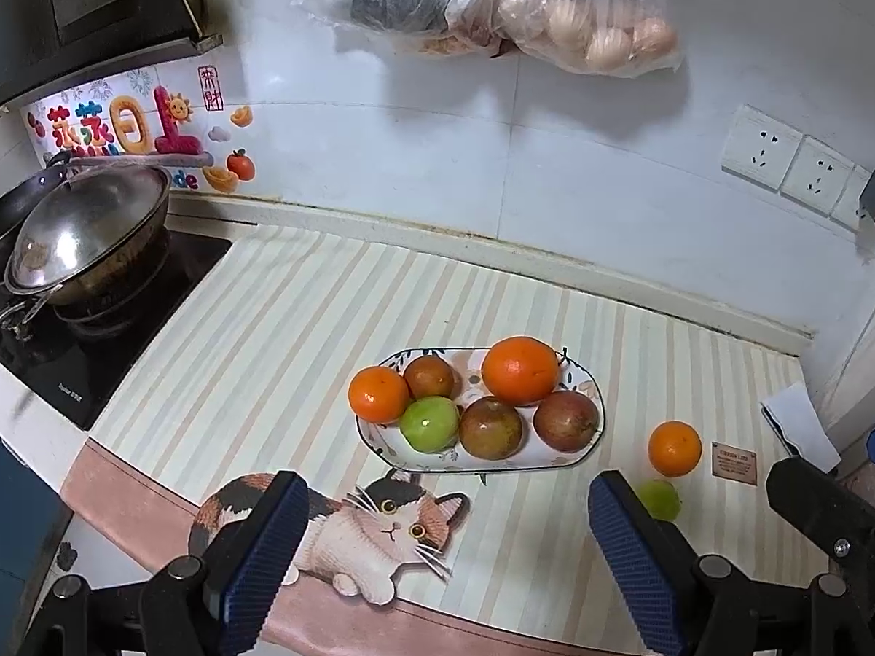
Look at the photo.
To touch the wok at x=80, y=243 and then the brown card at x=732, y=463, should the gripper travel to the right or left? Right.
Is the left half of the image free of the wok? No.
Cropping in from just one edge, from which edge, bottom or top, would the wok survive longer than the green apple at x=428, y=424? Bottom.
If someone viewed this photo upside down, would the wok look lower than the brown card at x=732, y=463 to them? Yes.
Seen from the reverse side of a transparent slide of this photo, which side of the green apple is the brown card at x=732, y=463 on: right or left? Left.
